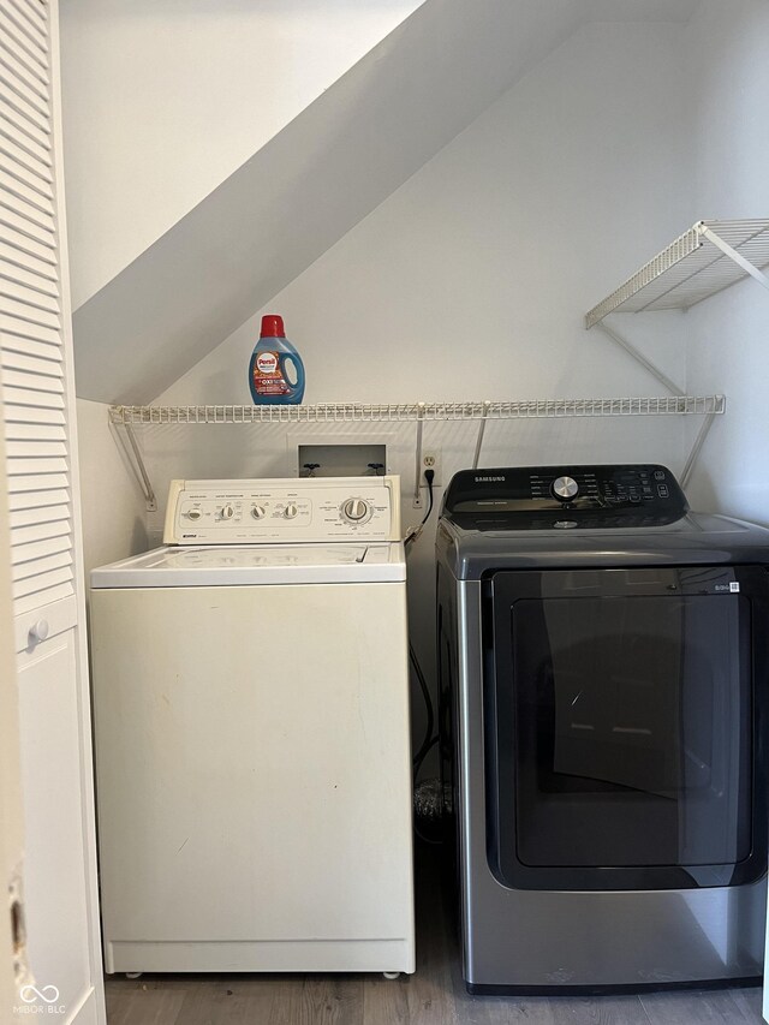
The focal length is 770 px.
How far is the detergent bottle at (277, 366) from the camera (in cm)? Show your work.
Edge pixels: (276, 314), (275, 406)
Physical span ≈ 23.6 cm
Apparent span = √((276 − 275)² + (406 − 314)²) = 92 px
Depth = focal length × physical span ÷ apparent span = 770 × 23.6 ÷ 92 = 197.5 cm
